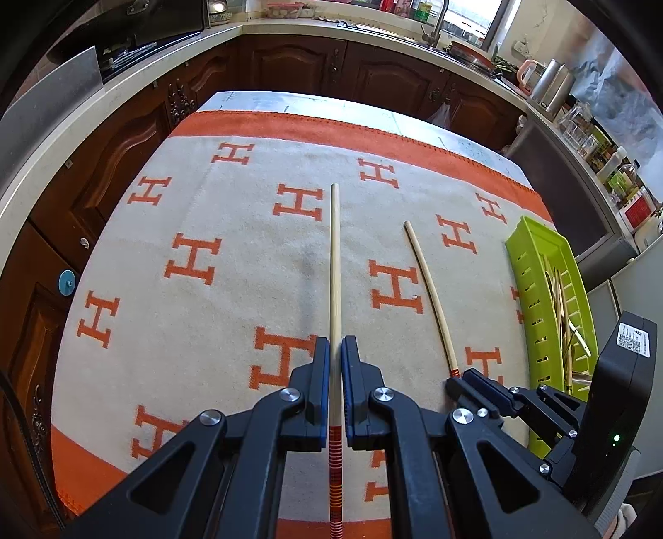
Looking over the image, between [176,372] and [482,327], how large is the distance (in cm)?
26.3

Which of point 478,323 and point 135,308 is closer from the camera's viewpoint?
point 135,308

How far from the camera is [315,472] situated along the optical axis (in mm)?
138

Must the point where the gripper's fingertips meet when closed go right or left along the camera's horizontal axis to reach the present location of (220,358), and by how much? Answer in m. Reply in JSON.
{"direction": "left", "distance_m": 0.077}

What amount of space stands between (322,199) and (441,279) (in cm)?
13.9

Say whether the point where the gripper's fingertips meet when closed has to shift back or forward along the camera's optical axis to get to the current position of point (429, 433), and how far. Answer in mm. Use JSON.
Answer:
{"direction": "back", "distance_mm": 67}

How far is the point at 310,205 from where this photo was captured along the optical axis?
239 millimetres

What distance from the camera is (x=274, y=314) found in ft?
0.607

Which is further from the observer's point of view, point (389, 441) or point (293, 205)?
point (293, 205)

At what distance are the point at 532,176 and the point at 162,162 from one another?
1054 millimetres

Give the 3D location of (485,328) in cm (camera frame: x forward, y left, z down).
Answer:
(21.0, -15.0, 4.5)

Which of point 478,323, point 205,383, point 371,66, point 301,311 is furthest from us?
point 371,66

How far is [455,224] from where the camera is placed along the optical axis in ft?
0.870

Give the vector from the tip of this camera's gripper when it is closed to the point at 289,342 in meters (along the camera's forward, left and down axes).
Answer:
(0.047, 0.029, 0.009)

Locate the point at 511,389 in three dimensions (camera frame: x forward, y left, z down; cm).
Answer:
(14.3, -13.6, 8.0)

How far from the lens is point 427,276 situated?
21.9cm

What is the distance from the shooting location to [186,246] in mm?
197

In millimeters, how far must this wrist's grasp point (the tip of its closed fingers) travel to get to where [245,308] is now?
83

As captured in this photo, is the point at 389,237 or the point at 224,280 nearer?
the point at 224,280

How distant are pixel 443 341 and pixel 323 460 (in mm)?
135

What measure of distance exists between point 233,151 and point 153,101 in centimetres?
28.9

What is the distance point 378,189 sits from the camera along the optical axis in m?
0.266

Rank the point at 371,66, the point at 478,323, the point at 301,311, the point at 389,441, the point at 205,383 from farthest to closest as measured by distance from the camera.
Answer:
the point at 371,66 → the point at 478,323 → the point at 301,311 → the point at 205,383 → the point at 389,441

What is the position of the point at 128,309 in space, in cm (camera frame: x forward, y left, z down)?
(16.2, 16.7, 2.3)

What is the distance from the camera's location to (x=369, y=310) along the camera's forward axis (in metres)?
0.199

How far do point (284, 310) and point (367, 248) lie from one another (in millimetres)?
94

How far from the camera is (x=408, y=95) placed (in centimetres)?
69.6
